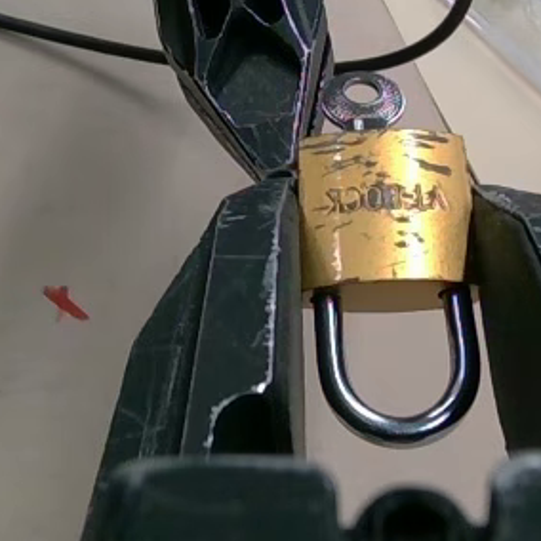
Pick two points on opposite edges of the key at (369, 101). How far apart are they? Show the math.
Physical size ≈ 1.3 cm
Edge pixels: (320, 101), (404, 101)
Size in pixels = 404 − 320 = 84 px
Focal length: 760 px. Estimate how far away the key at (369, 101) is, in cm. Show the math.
Distance = focal length × physical size ÷ size in pixels = 760 × 1.3 ÷ 84 = 11.8 cm
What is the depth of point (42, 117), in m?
0.269
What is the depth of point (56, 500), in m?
0.197
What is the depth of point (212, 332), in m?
0.068
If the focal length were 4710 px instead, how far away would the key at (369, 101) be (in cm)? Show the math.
Distance = focal length × physical size ÷ size in pixels = 4710 × 1.3 ÷ 84 = 72.9 cm
